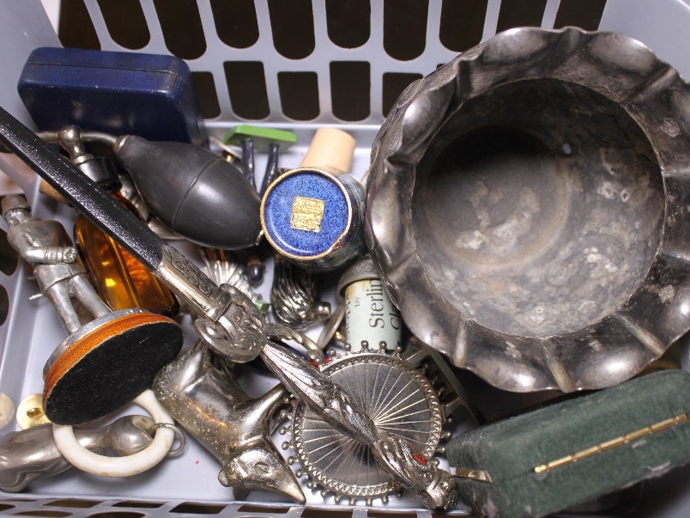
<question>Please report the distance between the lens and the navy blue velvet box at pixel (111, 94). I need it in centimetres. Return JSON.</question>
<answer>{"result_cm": 37.5}</answer>
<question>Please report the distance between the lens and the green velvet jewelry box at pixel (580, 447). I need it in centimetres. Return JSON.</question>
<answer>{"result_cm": 29.9}</answer>
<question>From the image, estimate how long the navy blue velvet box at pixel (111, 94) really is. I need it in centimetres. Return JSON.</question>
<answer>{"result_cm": 8.2}</answer>
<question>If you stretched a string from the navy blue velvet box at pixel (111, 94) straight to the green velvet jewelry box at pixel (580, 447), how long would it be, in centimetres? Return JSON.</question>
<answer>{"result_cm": 25.2}</answer>
